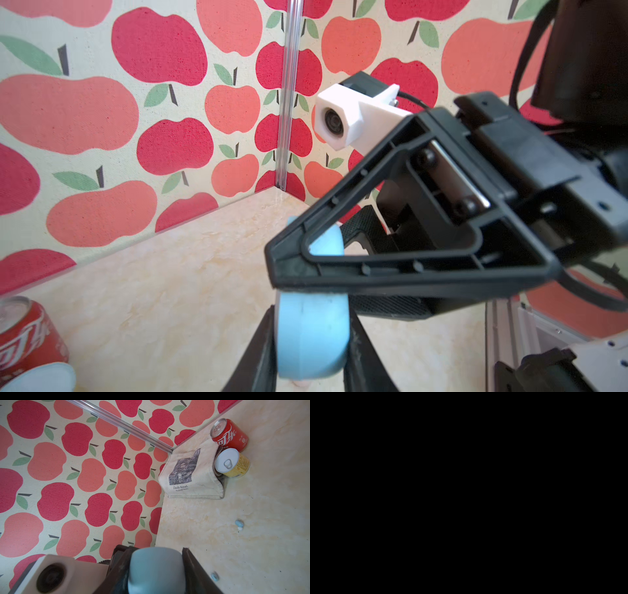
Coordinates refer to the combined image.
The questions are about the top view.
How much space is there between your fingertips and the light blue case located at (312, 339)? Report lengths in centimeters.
2.2 cm.
